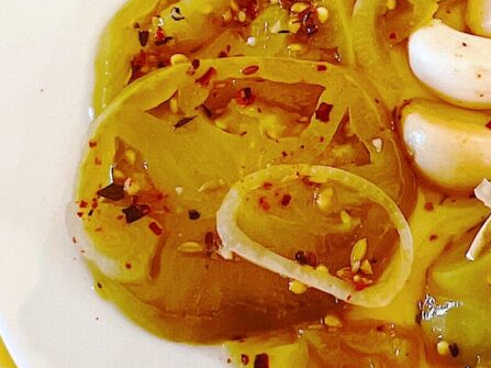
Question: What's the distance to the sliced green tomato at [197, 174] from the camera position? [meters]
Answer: 0.316

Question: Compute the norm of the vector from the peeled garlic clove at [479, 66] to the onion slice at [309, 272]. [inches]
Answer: 2.5

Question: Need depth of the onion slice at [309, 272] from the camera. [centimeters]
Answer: 31.1

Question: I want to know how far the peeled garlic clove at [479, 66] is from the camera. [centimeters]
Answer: 33.0

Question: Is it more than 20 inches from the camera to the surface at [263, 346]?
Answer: No.

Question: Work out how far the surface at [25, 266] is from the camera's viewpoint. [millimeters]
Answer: 314

